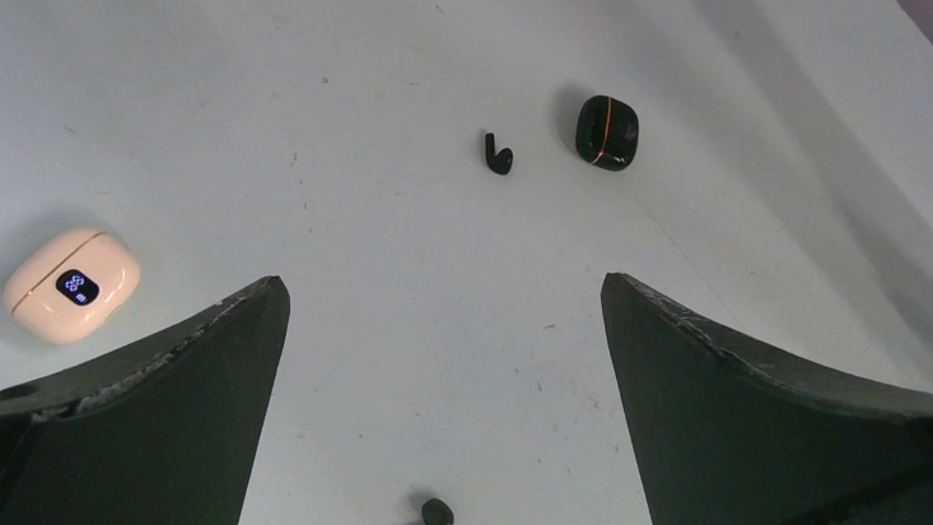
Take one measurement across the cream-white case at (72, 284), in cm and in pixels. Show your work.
Physical size ≈ 4.6 cm
Edge pixels: (38, 250), (107, 319)
Apparent size = sqrt((107 - 38)^2 + (319 - 250)^2) = 98 px
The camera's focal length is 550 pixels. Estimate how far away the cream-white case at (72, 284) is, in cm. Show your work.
Depth = focal length * physical size / apparent size = 550 * 4.6 / 98 = 25.8 cm
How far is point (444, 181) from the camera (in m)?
0.355
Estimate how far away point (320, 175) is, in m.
0.332
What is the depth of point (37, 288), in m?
0.252
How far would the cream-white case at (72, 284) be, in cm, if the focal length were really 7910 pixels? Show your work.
Depth = focal length * physical size / apparent size = 7910 * 4.6 / 98 = 371.3 cm
